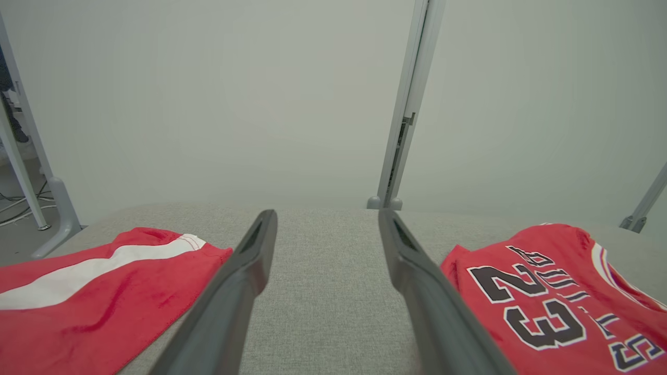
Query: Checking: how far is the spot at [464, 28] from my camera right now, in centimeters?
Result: About 62.6 cm.
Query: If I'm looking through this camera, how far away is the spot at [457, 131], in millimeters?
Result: About 741 mm.
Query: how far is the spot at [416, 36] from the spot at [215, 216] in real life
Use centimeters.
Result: About 63.0 cm.
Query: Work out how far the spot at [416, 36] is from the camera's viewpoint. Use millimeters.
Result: About 630 mm.
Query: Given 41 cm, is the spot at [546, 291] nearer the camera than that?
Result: Yes.
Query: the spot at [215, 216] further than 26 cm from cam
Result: Yes.
